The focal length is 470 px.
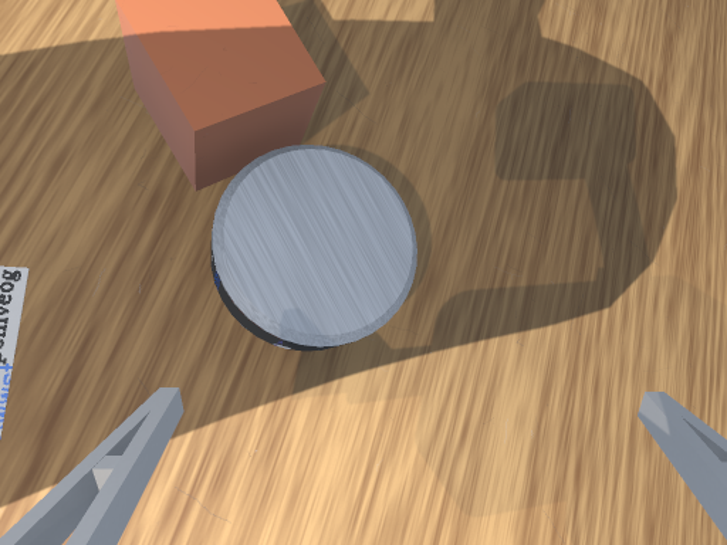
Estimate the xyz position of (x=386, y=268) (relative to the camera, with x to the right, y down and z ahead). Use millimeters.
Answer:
(10, -1, 193)

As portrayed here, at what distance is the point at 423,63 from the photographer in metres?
0.268

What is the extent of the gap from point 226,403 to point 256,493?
0.124 feet

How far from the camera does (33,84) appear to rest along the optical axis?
0.649ft

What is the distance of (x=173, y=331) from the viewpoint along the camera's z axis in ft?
0.637

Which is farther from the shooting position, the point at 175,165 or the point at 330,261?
the point at 175,165

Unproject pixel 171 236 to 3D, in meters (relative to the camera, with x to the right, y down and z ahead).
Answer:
(-0.083, -0.016, 0.202)

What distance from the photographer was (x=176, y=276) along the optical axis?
0.654 ft

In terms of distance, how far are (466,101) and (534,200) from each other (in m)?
0.070

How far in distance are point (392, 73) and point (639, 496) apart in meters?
0.264

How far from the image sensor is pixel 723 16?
0.377 m

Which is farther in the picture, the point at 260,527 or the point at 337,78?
the point at 337,78

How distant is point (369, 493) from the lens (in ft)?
0.674

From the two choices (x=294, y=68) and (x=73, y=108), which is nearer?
(x=294, y=68)

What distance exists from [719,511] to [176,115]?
0.607 feet

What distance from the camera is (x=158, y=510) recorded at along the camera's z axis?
0.586 feet

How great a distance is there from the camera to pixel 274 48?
0.177 meters
